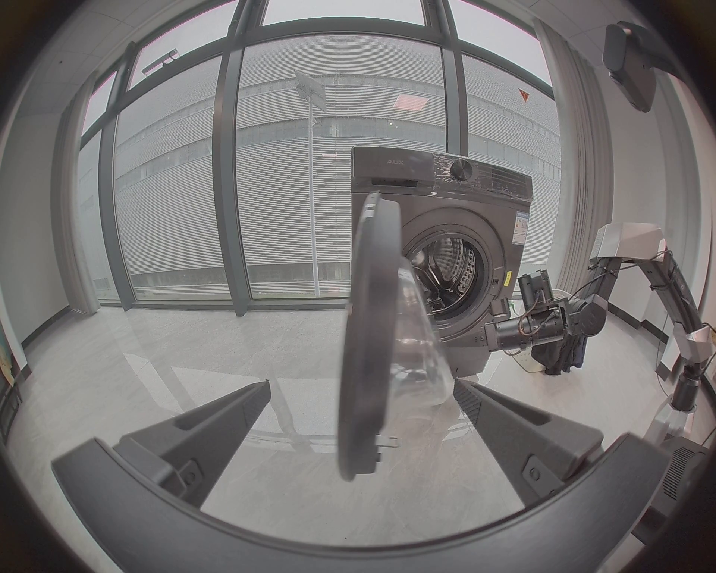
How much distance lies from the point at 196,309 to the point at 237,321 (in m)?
0.510

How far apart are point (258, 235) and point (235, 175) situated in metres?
0.439

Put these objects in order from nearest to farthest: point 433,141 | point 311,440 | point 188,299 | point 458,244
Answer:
point 311,440 < point 458,244 < point 433,141 < point 188,299

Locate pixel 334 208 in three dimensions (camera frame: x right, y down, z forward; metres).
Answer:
(-0.144, -0.494, 1.175)

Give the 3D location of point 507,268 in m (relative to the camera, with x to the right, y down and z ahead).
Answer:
(0.508, -0.060, 0.555)

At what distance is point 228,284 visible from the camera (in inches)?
45.83

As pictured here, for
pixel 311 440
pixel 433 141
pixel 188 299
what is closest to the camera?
pixel 311 440

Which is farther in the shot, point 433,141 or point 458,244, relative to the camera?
point 433,141

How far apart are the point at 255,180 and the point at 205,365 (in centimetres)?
112.2

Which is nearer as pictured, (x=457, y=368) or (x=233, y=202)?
(x=457, y=368)

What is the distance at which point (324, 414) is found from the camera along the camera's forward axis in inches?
24.42

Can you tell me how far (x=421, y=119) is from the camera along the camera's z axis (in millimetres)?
967

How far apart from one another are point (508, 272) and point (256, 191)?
4.629 ft

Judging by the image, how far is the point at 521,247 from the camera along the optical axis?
0.526 m

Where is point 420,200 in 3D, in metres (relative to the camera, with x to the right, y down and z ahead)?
(0.165, -0.225, 0.473)

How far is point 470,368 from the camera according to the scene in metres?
0.726

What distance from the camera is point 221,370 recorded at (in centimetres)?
76.7

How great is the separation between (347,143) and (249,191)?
0.695 meters

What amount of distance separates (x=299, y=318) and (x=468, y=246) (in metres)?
1.066

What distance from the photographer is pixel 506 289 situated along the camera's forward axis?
58.5 centimetres

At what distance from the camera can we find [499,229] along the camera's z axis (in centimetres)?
50.2

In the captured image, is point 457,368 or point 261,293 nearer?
point 457,368

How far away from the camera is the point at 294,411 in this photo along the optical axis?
0.625 m
